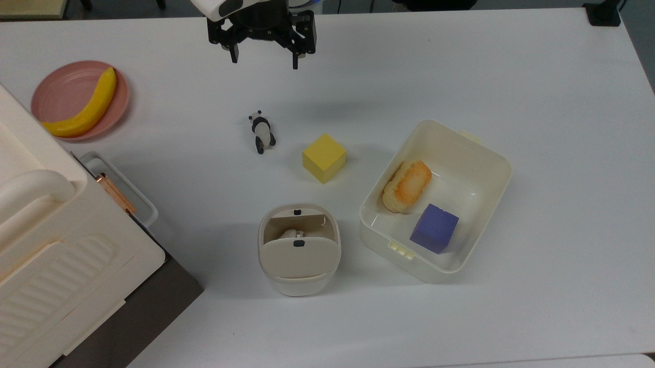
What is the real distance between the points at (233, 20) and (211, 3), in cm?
11.7
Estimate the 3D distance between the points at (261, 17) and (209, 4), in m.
0.084
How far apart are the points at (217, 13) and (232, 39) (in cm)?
13.2
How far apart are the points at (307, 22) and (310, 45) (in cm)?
4.1
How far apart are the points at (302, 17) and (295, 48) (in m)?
0.052
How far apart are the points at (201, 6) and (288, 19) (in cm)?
14.5
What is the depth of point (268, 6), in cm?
55.3
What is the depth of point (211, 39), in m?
0.651
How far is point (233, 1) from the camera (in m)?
0.510
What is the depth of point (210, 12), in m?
0.501
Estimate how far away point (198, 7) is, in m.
0.506
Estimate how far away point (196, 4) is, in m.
0.507
